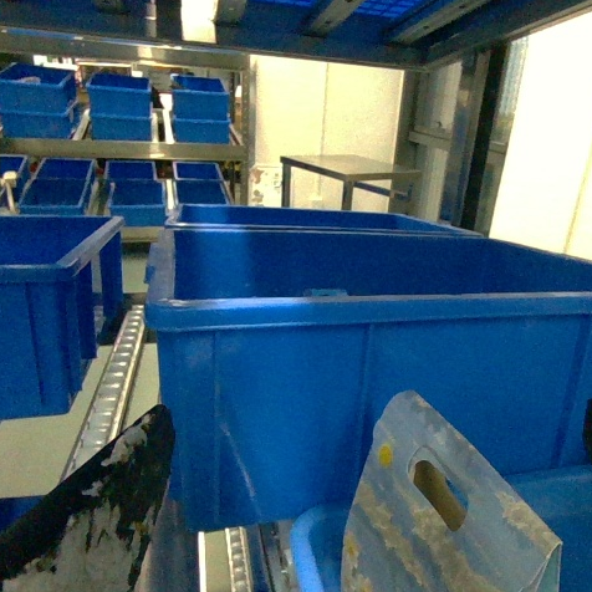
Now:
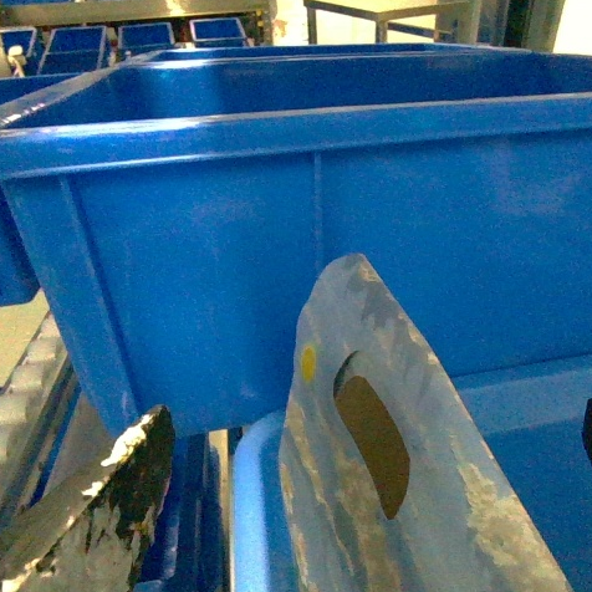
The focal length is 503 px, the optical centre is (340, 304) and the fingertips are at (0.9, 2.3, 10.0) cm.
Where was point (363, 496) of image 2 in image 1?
[434, 526]
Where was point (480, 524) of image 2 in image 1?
[509, 514]
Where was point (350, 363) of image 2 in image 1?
[417, 453]
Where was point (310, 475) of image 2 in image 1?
[380, 531]
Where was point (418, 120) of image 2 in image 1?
[436, 307]
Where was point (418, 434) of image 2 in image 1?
[470, 483]
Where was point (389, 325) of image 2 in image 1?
[443, 430]
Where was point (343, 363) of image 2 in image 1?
[414, 453]
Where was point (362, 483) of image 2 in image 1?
[432, 519]
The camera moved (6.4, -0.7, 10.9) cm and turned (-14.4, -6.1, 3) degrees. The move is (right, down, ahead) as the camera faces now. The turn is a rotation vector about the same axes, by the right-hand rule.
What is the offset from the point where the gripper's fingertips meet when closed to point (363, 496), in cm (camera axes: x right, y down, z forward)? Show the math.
Same point in image 1: (434, 526)
Lens distortion: small
With the camera's turn undone = (434, 526) rotated by (14.4, 6.1, -3) degrees = (490, 385)
Parallax in x = 490 − 363 = 127 px
Pixels from centre = 490 − 340 = 150 px
Depth = (focal length × move right − pixels from centre × move ahead) / parallax = (503 × 6.4 − 150 × 10.9) / 127 = (3219.2 − 1635) / 127 = 1584.2 / 127 = 12.5 cm
Right of the camera = (x − centre x) × depth / focal length = (363 − 340) × 12.5 / 503 = 0.6 cm
Down from the camera = (y − centre y) × depth / focal length = (496 − 304) × 12.5 / 503 = 4.8 cm
From the fingertips = (right, down, depth) − fingertips = (0.6, 4.8, 12.5) − (0.9, 2.3, 10.0) = (-0.3, 2.5, 2.5) cm
Would closing now pinch that exact spot? no
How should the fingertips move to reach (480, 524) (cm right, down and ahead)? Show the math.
Same point in image 1: (509, 514)
Lens distortion: small
With the camera's turn undone = (509, 514) rotated by (14.4, 6.1, -3) degrees = (565, 373)
Parallax in y = 373 − 524 = -151 px
Pixels from centre = 373 − 304 = 69 px
Depth = (focal length × move down − pixels from centre × move ahead) / parallax = (503 × (-0.7) − 69 × 10.9) / (-151) = (-352.1 − 752.1) / (-151) = -1104.2 / (-151) = 7.3 cm
Right of the camera = (x − centre x) × depth / focal length = (480 − 340) × 7.3 / 503 = 2.0 cm
Down from the camera = (y − centre y) × depth / focal length = (524 − 304) × 7.3 / 503 = 3.2 cm
From the fingertips = (right, down, depth) − fingertips = (2.0, 3.2, 7.3) − (0.9, 2.3, 10.0) = (1.1, 0.9, -2.7) cm
Would closing now pinch that exact spot? maybe
